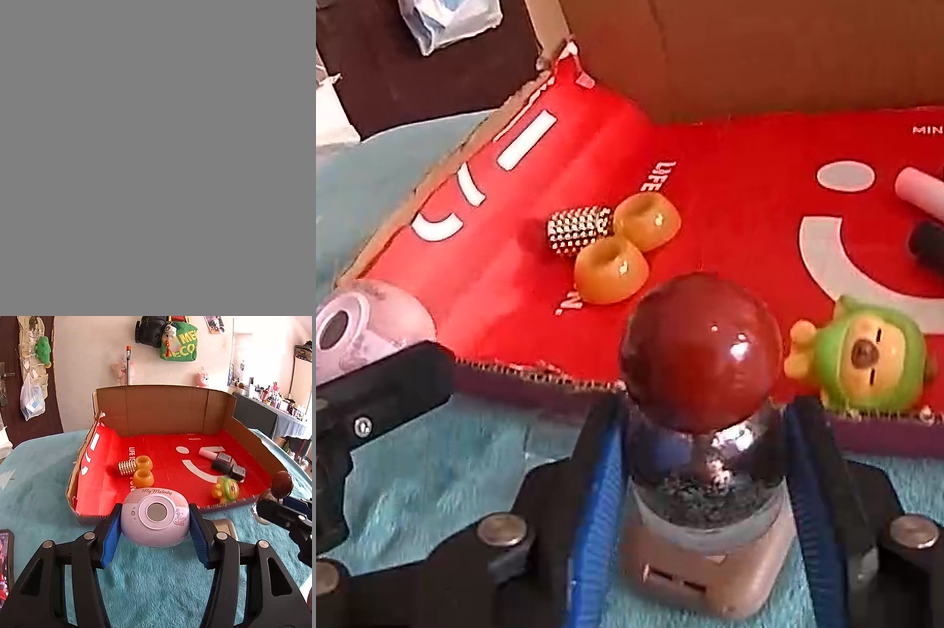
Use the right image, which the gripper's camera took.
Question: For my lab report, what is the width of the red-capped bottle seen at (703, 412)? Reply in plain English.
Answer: Maybe 26mm.

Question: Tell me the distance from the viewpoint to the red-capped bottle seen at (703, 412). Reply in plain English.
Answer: Looks like 98mm.

